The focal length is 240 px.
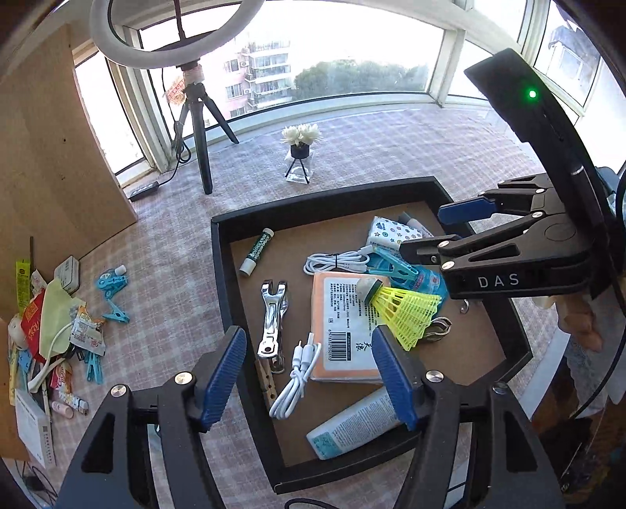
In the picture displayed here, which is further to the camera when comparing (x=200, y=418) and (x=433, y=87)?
(x=433, y=87)

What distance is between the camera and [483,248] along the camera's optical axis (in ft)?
0.320

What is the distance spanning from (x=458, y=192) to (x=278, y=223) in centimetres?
35.8

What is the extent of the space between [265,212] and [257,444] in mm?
262

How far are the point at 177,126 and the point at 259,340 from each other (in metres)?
0.356

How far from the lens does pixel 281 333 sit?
258mm

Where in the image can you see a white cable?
(295, 382)

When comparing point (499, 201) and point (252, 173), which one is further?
point (252, 173)

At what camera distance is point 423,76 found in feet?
1.829

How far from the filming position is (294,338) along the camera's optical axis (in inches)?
10.33

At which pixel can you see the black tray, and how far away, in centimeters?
(219, 282), 24.6 centimeters

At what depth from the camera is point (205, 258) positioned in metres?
0.311

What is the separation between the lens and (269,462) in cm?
16.0

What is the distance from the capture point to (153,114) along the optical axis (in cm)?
31.0

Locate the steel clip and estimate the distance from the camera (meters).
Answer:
(272,325), 0.228 meters

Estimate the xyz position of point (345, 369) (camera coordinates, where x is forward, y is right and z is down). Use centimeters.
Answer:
(20.2, 3.3, 9.4)

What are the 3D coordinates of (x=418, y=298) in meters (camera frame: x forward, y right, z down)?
(0.195, 0.097, 0.030)

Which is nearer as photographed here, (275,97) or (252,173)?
(252,173)

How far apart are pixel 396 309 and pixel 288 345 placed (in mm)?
125

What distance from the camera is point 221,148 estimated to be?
43.6 cm
